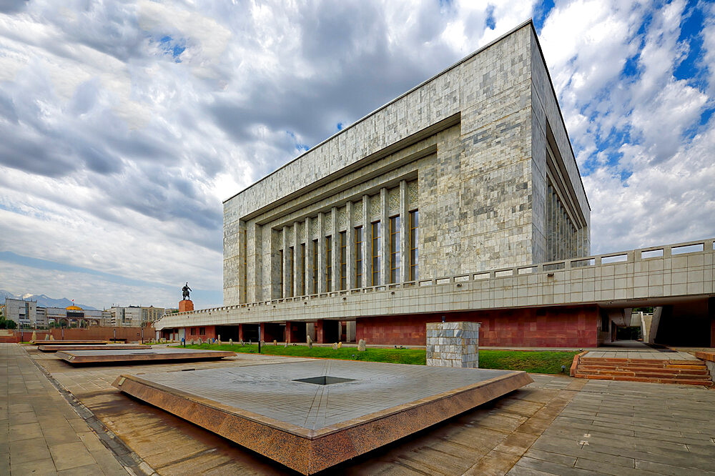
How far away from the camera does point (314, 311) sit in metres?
34.6

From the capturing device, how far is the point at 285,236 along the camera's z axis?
50.8m

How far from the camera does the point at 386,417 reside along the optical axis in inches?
190

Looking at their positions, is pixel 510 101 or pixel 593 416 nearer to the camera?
pixel 593 416

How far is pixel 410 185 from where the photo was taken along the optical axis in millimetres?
35875

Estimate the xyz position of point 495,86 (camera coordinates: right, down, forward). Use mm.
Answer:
(10112, -11110, 27141)

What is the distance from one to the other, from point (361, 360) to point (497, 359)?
6.74 m

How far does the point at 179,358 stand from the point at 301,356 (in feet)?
25.4

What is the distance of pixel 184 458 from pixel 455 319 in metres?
22.7

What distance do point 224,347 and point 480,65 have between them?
111 feet

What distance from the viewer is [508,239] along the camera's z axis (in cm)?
2538

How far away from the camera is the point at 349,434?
13.8ft

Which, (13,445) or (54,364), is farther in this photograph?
(54,364)

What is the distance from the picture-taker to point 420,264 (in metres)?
31.5

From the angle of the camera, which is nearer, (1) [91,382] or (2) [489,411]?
(2) [489,411]

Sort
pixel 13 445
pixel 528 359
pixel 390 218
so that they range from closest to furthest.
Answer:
pixel 13 445
pixel 528 359
pixel 390 218

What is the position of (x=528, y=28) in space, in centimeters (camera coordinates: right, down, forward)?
(1187, -1455, 2570)

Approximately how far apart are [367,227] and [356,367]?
27.0m

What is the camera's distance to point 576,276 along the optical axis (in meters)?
20.1

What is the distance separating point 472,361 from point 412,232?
70.4ft

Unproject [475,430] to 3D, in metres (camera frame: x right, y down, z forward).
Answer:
(1.96, 3.20, 6.13)

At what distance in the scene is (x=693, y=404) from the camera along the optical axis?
8.23 metres

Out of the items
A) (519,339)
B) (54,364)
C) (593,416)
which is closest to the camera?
(593,416)
